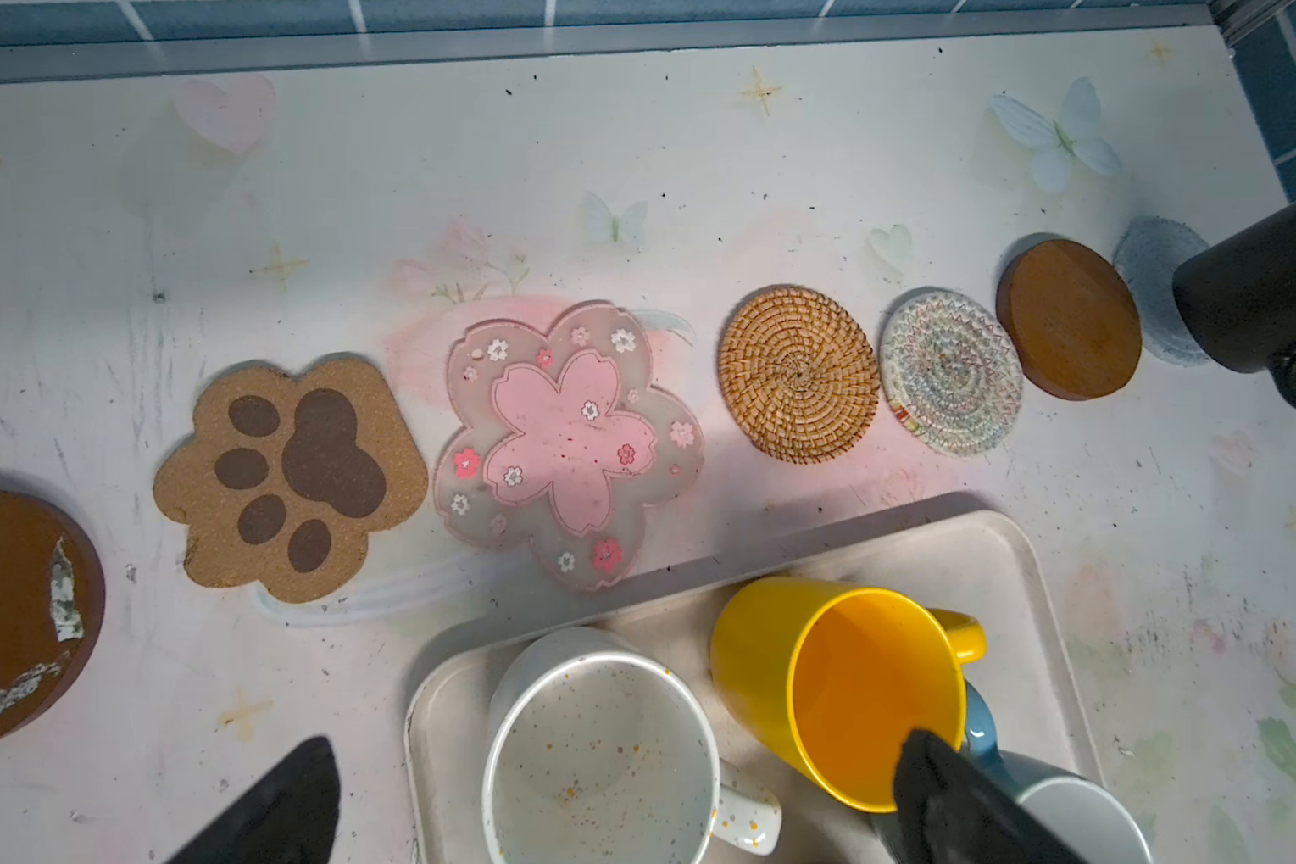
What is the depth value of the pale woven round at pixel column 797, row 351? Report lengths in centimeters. 36.2
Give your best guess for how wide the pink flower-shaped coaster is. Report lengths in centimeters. 14.7
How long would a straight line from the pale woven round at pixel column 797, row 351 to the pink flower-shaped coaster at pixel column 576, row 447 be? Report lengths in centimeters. 15.2
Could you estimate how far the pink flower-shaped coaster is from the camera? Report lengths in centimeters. 32.7
